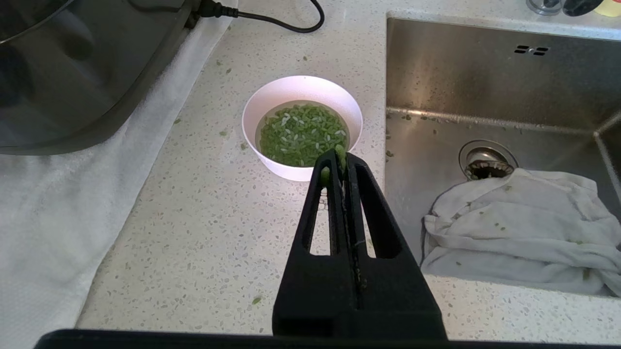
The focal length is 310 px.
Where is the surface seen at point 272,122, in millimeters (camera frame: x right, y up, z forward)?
(-42, 55, 325)

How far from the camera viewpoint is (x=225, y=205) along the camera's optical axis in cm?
32.6

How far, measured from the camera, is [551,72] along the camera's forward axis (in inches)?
20.13

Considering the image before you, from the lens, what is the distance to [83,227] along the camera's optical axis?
311mm

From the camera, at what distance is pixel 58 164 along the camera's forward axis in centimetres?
33.2

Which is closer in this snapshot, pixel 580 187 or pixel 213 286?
pixel 213 286

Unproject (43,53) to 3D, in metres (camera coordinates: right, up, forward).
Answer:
(-0.176, 0.080, 0.200)

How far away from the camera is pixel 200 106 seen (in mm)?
385

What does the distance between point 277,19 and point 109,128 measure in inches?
11.76

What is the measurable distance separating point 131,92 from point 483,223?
0.50 meters

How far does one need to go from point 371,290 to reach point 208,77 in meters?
0.40

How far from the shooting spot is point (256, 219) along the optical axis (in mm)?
320

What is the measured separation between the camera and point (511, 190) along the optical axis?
53.2 centimetres

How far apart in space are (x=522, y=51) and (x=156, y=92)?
0.54 meters

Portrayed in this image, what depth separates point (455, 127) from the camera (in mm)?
602

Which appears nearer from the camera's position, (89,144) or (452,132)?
(89,144)

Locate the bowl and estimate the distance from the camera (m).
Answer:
(302, 127), 0.323 m

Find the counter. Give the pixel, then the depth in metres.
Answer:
(204, 233), 0.314 metres
